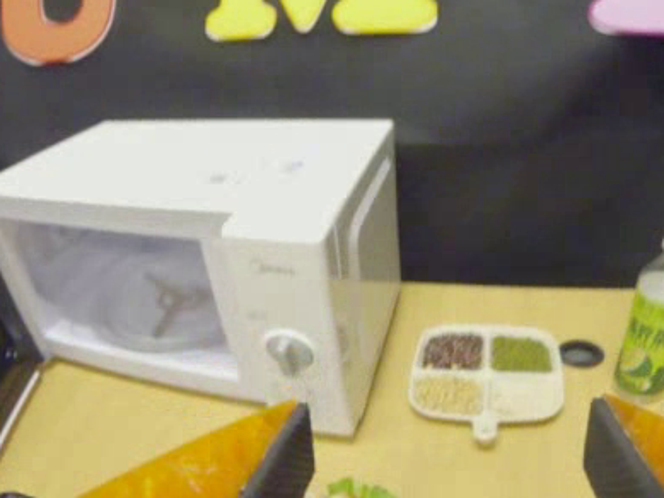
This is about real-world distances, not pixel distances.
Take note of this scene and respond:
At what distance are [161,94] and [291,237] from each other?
0.508 m

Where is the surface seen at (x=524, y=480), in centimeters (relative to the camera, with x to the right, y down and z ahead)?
(16.4, 24.7, 44.0)

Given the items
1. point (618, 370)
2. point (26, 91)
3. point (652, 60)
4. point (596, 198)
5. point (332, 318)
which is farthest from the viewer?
point (26, 91)

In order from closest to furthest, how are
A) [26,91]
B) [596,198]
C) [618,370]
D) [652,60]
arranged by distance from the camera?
[618,370] → [652,60] → [596,198] → [26,91]

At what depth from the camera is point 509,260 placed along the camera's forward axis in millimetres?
783

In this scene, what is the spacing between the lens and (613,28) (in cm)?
58.4

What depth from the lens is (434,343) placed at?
634 mm

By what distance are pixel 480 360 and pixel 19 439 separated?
557 millimetres

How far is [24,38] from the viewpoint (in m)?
0.763

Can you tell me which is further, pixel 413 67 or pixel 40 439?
pixel 413 67

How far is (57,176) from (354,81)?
1.364 feet

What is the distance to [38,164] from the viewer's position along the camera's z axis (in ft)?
2.114

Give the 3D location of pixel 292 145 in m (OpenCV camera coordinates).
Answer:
(-0.047, -0.132, 0.614)

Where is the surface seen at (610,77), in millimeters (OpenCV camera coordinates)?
(361, -254, 618)

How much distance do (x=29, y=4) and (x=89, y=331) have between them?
23.92 inches

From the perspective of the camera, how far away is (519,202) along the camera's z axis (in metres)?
0.736

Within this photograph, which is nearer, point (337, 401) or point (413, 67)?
point (337, 401)

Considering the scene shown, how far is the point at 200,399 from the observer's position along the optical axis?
0.593m

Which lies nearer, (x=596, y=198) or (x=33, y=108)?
(x=596, y=198)

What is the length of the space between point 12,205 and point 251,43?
1.350ft

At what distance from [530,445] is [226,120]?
63.4cm

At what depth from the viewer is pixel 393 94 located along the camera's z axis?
0.711m

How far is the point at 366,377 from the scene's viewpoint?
55.2cm
